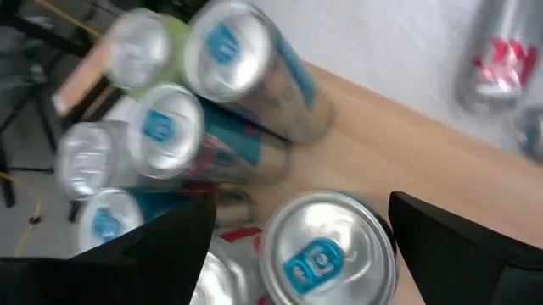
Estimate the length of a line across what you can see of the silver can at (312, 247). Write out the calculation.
Real size ≈ 5.0 cm
Edge pixels: (262, 247), (394, 247)
Size in pixels = 394 - 262 = 132 px
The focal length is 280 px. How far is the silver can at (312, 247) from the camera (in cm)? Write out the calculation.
Depth = focal length · real size / size in pixels = 280 · 5.0 / 132 = 10.6 cm
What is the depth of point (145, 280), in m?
0.061
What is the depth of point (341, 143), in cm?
23.9
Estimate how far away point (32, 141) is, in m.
2.214
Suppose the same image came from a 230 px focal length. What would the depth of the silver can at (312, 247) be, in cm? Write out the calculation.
Depth = focal length · real size / size in pixels = 230 · 5.0 / 132 = 8.7 cm
